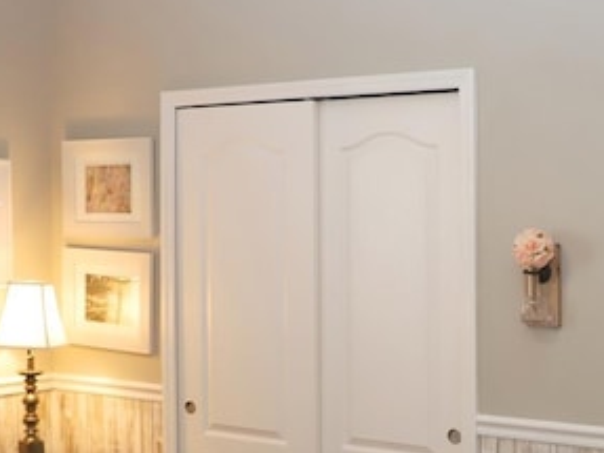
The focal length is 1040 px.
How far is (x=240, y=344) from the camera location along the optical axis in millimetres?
3782

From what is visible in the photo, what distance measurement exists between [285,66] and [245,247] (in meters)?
0.65

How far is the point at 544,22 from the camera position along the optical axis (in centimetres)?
313

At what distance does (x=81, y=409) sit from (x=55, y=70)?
135 cm

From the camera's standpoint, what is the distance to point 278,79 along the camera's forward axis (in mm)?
3694

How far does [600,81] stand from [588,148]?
7.8 inches

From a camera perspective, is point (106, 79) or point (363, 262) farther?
point (106, 79)

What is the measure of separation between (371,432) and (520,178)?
1.00 m

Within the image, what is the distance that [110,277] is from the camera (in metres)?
4.10

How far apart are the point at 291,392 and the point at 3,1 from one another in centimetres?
186

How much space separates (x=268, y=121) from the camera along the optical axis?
3.71 meters

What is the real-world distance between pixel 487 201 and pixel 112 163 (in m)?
1.57

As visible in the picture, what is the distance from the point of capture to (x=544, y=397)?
311 cm

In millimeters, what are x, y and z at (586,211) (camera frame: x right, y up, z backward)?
(840, 46, -3039)

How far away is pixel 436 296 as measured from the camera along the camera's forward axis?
334cm

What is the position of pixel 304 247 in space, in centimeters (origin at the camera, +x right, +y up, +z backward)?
(1, -7, -361)

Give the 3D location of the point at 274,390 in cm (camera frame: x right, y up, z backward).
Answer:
(-10, -58, -370)

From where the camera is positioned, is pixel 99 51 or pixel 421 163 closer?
pixel 421 163

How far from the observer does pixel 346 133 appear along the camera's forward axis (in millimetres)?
3555

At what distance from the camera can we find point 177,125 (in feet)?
13.0

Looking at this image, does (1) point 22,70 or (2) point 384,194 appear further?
(1) point 22,70
